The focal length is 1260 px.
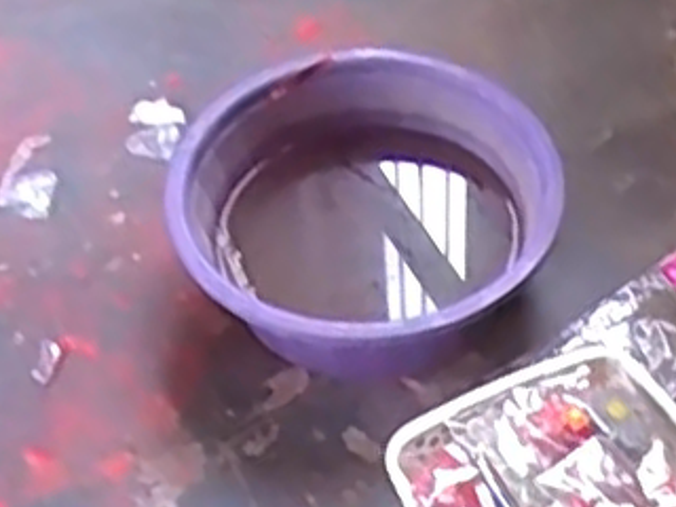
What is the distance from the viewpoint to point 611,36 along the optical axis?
115.9 centimetres

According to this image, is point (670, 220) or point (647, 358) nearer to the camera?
point (647, 358)

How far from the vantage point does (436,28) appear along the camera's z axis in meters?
1.240

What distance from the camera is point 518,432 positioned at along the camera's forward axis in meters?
0.815

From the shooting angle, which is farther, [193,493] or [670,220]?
[670,220]

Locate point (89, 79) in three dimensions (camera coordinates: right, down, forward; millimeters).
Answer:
(-237, -166, 1242)

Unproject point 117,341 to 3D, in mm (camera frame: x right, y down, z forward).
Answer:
(-176, 71, 1020)

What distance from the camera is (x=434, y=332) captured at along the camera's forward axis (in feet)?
2.901

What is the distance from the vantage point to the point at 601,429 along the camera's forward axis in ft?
2.635

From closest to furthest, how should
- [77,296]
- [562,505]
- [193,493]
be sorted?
[562,505], [193,493], [77,296]

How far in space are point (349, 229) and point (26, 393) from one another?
0.289 metres

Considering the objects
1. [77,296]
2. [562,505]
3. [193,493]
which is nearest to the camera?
[562,505]

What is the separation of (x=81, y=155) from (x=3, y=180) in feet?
0.246

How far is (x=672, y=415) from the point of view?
827 mm

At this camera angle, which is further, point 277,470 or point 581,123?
point 581,123

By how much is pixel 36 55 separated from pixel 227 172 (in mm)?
367

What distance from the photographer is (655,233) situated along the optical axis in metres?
1.051

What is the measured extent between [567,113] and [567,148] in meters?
0.042

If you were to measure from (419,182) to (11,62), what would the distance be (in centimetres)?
46.5

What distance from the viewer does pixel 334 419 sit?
95.3cm

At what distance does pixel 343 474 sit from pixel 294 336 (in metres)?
0.124

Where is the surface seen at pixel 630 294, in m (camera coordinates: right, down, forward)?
(0.232, 0.033, 0.984)

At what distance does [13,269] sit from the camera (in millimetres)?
1075
